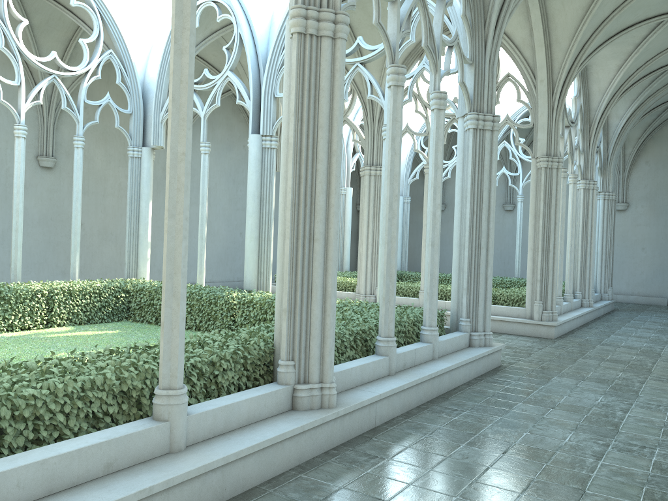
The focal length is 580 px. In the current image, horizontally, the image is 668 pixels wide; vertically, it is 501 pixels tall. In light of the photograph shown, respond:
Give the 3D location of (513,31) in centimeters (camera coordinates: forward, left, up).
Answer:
(1289, -399, 488)

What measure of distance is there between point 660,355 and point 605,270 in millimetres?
9262

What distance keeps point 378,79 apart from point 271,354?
11.1 metres

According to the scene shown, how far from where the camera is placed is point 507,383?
8265 millimetres

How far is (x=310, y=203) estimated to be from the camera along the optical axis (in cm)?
540

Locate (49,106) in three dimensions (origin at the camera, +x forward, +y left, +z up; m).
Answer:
(16.20, 7.97, 4.05)

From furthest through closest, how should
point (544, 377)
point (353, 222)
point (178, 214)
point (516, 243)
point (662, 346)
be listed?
point (353, 222), point (516, 243), point (662, 346), point (544, 377), point (178, 214)

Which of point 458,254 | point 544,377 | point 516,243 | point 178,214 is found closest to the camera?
point 178,214

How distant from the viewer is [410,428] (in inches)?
238

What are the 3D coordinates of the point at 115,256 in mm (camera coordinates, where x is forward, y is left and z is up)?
(18390, 6937, -176)

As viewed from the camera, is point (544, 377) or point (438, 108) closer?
point (438, 108)

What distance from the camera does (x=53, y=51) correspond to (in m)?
12.1

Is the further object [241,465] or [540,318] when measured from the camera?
[540,318]

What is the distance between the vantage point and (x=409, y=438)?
5724 mm

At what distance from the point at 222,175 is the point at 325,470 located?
1849 cm

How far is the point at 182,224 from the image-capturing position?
4.16 metres

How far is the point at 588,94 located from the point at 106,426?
16.2 m

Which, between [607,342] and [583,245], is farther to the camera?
[583,245]

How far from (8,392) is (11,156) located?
46.2 ft

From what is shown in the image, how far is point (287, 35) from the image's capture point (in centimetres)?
563

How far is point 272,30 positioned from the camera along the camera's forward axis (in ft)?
41.5

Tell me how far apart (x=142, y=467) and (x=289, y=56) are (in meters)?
3.85

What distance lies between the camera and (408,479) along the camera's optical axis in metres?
4.71
